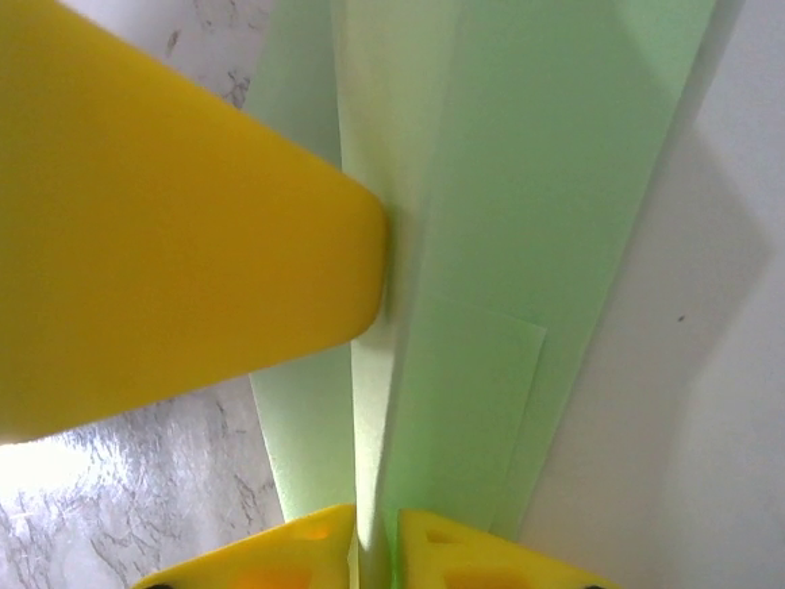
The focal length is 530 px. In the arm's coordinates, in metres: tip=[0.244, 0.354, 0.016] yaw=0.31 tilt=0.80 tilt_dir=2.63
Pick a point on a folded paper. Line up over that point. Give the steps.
Folded paper: pixel (527, 203)
Spot straight below the gripper: (381, 533)
Error right in the picture ≈ 0.028 m
Error up in the picture ≈ 0.054 m
Picture right, in the arm's axes = (cos(yaw), sin(yaw)) = (cos(0.31), sin(0.31)) = (0.952, 0.305)
Picture up, in the arm's axes = (-sin(yaw), cos(yaw)) = (-0.305, 0.952)
Move = error right * picture right + error up * picture up = 0.028 * (0.952, 0.305) + 0.054 * (-0.305, 0.952) = (0.010, 0.060) m
Goal = tip + move = (0.244, 0.354) + (0.010, 0.060) = (0.254, 0.414) m
Distance to move = sqrt(0.010^2 + 0.060^2) = 0.061 m
Lined up before the move (within 0.02 m)? 0.061 >= 0.02, so no
